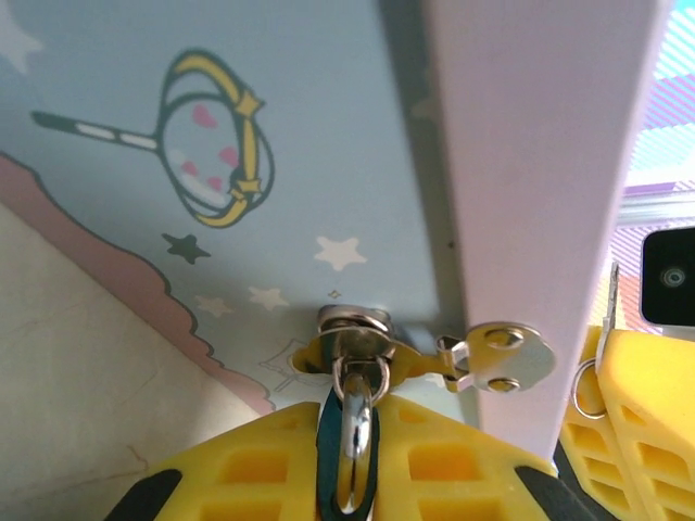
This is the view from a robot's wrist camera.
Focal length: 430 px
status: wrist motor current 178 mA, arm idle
### Which is further into the scene, the surface at [476, 51] or the surface at [192, 411]?
surface at [192, 411]

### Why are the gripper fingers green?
They're mostly yellow, not green.

### Checking: how far is the hasp @ [494, 353] from my camera right now? Measure in cm. Digits only.
7.4

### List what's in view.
A light blue panel with cartoon stars and a wand-like drawing, a pale pink edge, a metal latch with a lock through it, yellow gripper fingers, a key on a ring, and a black device with a lens.

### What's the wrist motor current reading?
The wrist motor current is 178 mA.

### If I'm looking through this camera, how far away is the padlock @ [353, 402]? Measure in cm. Digits only.
6.9

### Along the viewing direction, how far away is the surface at [484, 300]? Measure in cm. Digits only.
6.6

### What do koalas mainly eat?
Koalas mainly eat eucalyptus leaves.

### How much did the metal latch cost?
Can't tell from a photo.

